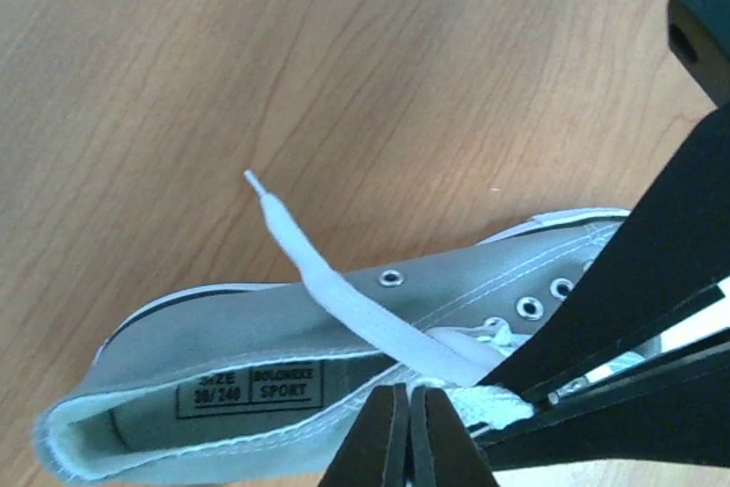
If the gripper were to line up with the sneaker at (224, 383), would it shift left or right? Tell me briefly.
Should be left.
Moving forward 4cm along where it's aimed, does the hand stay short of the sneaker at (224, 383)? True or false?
true
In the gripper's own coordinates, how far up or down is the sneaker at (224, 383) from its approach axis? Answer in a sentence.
Shift 5.3cm down.
